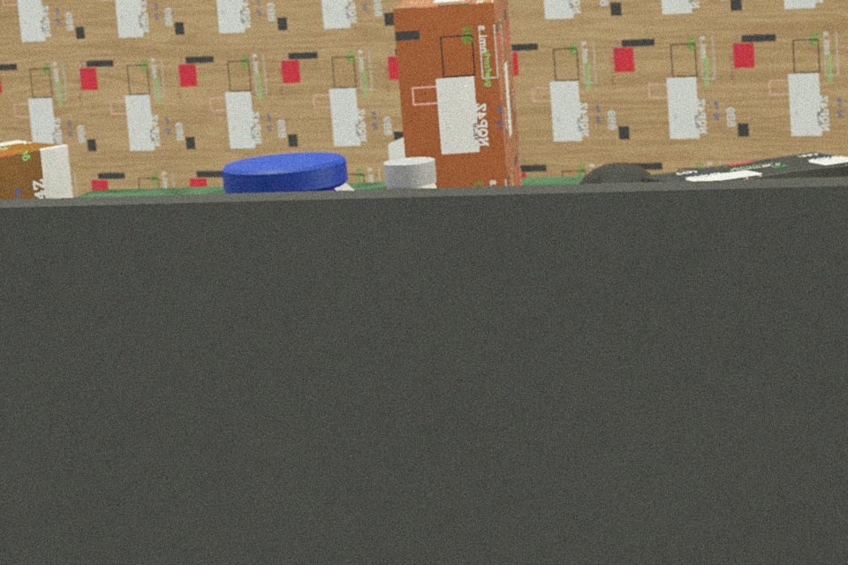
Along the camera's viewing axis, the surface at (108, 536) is 99 cm out.
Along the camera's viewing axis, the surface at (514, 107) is 175 cm out.
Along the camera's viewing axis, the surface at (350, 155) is 497 cm out.
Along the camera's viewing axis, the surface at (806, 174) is 146 cm out.
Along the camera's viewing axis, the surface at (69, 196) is 167 cm out.
